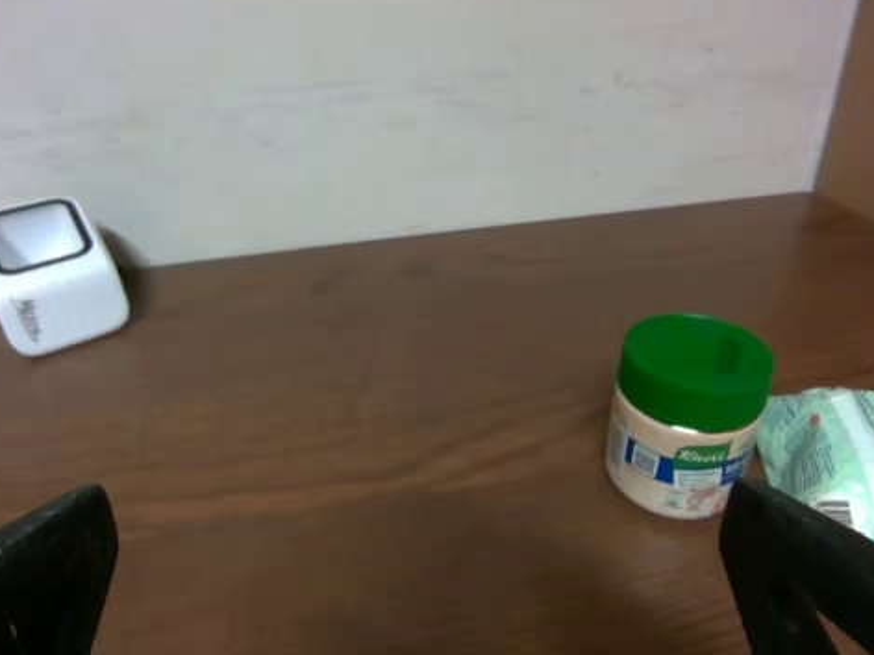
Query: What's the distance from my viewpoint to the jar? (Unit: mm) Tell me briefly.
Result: Approximately 264 millimeters.
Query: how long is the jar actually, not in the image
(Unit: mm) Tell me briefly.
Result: Maybe 100 millimeters.
